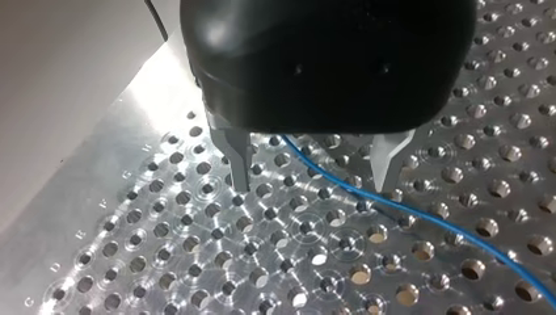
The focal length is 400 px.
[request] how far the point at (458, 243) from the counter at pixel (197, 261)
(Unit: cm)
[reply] Roughly 11.8 cm
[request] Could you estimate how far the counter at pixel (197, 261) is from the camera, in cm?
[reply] Roughly 19.2 cm
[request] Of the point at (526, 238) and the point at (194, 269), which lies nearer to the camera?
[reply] The point at (526, 238)
